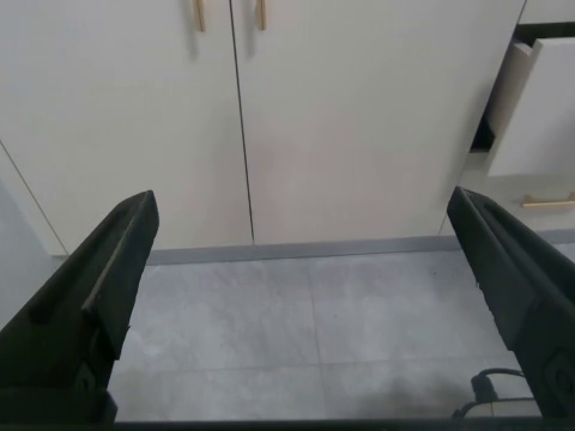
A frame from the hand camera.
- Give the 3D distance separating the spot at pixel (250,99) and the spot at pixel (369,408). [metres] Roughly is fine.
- 0.57 m
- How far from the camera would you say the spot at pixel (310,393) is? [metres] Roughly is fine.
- 0.71 m
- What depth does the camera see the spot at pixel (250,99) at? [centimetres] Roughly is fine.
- 60 cm
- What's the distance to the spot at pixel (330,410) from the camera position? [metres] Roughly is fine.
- 0.69 m
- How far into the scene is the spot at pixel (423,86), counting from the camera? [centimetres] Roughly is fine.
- 61 cm
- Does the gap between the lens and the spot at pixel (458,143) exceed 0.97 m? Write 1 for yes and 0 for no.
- 0
